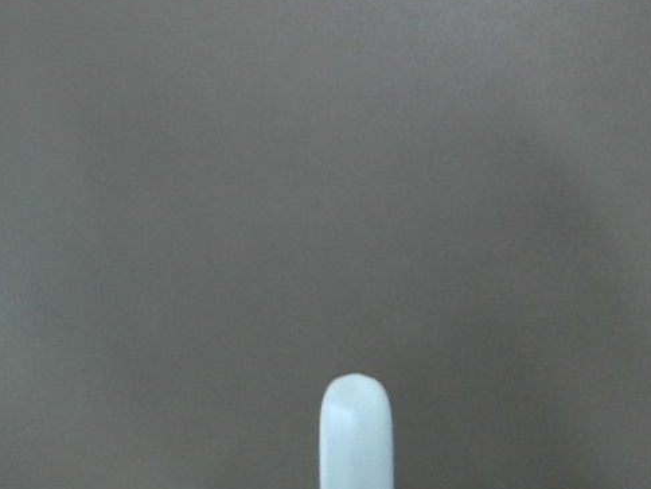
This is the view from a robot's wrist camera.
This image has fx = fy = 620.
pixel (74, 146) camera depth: 0.29 meters.
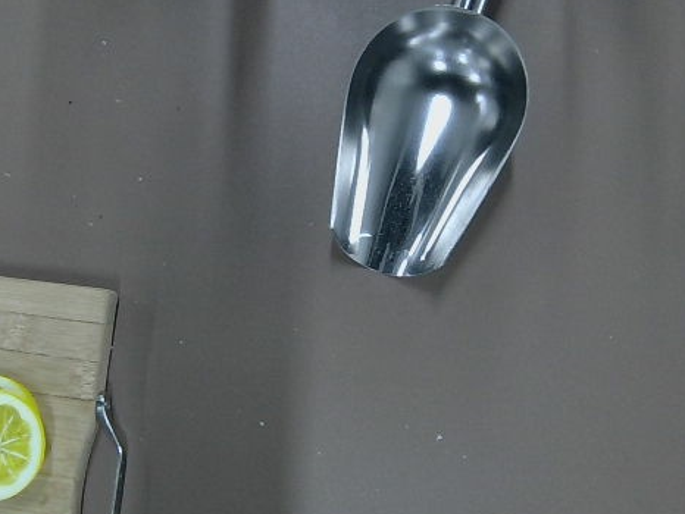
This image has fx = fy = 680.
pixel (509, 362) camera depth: 0.40 meters.
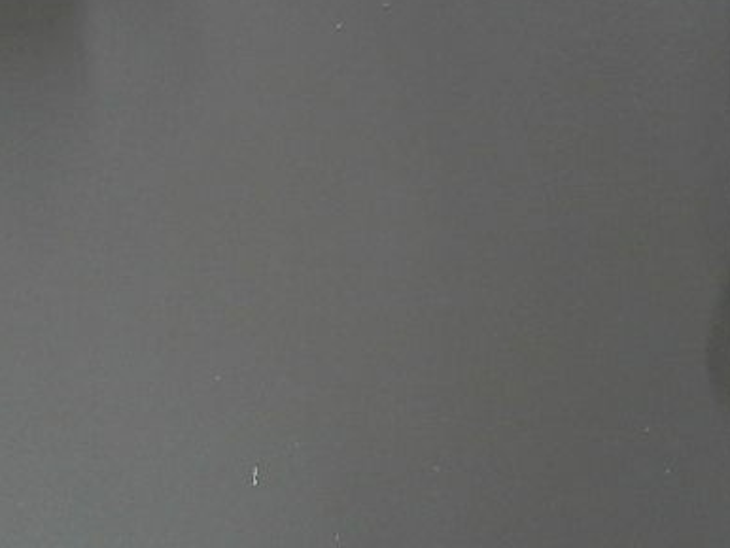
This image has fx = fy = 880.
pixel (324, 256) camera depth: 0.37 meters.
